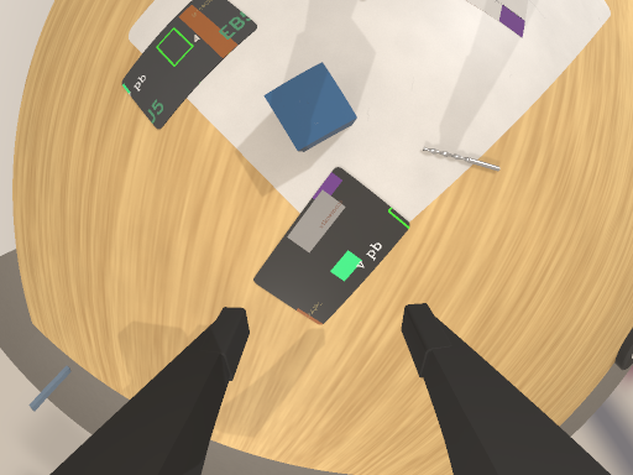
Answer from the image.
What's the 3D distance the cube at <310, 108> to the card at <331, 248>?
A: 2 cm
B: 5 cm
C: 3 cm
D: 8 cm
D

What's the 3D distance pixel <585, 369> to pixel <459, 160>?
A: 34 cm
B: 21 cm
A

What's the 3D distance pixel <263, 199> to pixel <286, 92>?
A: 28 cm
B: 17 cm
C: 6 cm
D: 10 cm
C

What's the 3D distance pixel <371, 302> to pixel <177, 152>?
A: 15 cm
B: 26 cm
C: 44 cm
A

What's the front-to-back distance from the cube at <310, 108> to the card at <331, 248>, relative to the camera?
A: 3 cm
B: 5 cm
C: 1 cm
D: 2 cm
B

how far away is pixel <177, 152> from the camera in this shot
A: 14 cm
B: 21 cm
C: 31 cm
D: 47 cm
A

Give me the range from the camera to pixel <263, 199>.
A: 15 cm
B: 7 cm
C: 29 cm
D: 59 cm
A

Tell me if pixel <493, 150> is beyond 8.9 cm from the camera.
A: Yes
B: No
A

